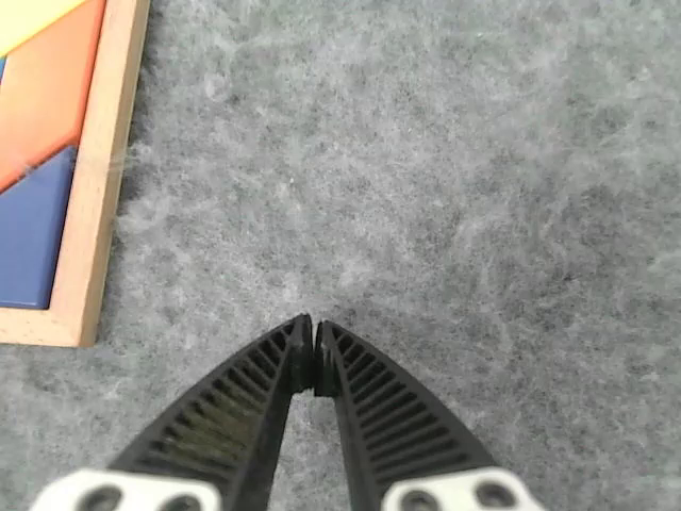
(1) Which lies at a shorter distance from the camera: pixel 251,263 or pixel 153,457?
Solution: Pixel 153,457.
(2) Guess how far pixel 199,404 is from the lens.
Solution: About 95 millimetres.
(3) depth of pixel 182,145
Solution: About 151 millimetres.
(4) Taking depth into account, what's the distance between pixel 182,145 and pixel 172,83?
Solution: About 21 millimetres.
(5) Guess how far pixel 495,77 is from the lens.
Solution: About 161 millimetres.
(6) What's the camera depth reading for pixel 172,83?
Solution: About 155 millimetres.
